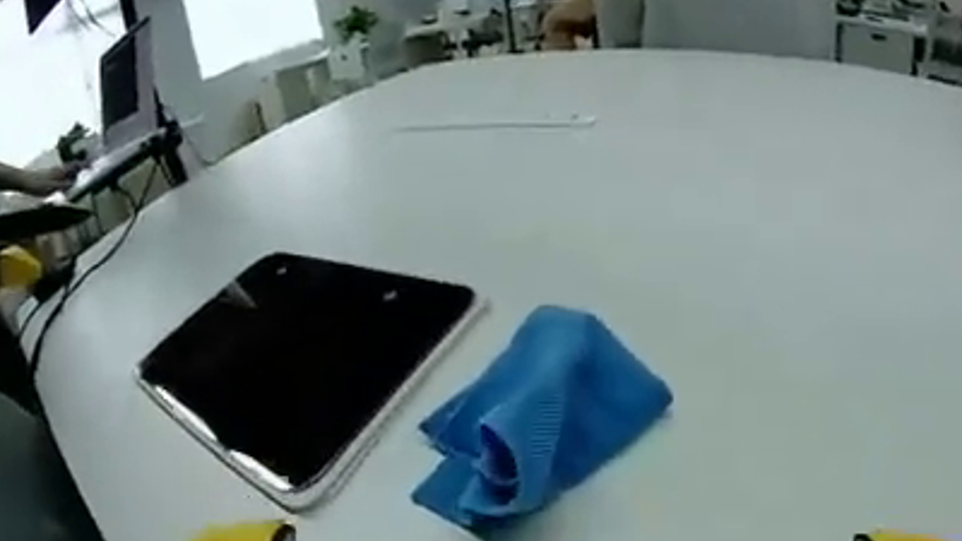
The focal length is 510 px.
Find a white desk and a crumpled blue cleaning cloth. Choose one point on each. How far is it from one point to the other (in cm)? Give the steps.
White desk: at (833, 280), depth ~ 26.7 cm
Crumpled blue cleaning cloth: at (539, 417), depth ~ 16.7 cm
Gap in the image plane ~ 18.1 cm
Depth gap = 26.7 - 16.7 = 10.0 cm
Distance = sqrt(gap in the image plane**2 + depth gap**2) = sqrt(18.1**2 + 10.0**2) = 20.7 cm
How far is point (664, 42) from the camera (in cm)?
104.2
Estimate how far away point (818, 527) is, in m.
0.153
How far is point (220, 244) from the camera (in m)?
0.427
